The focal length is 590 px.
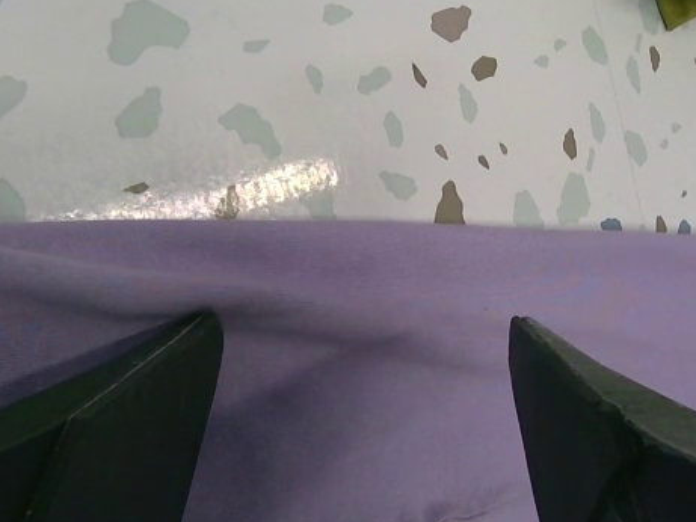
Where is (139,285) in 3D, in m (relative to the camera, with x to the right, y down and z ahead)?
(-0.048, 0.006, 0.141)

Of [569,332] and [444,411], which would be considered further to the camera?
[569,332]

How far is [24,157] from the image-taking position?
13.8 cm

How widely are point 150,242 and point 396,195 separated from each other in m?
0.078

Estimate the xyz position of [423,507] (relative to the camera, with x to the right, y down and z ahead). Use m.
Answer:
(0.023, 0.076, 0.183)

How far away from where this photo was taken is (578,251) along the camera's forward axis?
22.6 cm

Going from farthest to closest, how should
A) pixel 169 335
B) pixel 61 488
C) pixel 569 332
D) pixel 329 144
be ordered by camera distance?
pixel 569 332
pixel 329 144
pixel 169 335
pixel 61 488

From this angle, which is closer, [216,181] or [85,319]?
[85,319]

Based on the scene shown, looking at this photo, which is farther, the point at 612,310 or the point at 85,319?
the point at 612,310

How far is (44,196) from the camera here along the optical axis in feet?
0.458

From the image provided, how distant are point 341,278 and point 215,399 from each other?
0.047 metres

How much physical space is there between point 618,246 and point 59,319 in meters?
0.205

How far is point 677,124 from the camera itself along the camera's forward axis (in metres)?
0.273

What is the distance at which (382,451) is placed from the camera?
0.581ft

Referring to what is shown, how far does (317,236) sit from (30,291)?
72mm

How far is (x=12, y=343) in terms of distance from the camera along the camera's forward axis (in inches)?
5.12

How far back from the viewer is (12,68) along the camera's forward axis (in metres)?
0.137

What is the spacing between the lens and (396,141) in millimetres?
189

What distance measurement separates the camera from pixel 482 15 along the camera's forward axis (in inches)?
8.28

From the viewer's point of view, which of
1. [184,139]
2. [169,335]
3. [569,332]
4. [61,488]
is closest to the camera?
[61,488]

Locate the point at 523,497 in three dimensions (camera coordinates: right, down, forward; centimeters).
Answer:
(6.2, 8.3, 20.6)

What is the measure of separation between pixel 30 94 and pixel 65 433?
0.090 metres

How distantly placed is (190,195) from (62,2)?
5.4 centimetres
